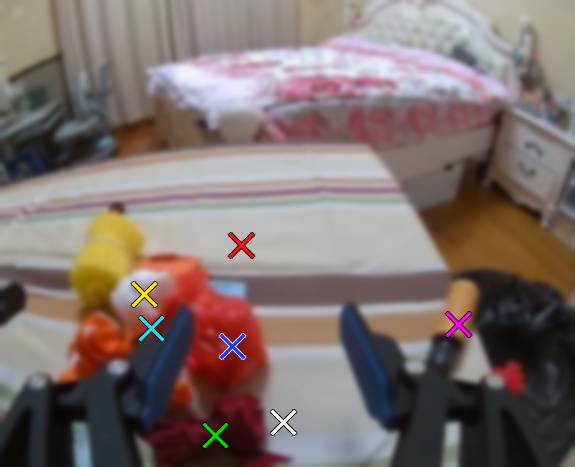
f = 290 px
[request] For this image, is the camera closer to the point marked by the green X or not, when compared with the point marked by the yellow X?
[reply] Yes
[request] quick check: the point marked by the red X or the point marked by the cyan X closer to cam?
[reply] The point marked by the cyan X
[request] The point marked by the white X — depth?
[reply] Around 0.134 meters
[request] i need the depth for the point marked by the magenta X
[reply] Around 0.151 meters
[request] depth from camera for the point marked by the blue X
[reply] Around 0.135 meters
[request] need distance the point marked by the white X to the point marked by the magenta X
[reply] Around 0.118 meters
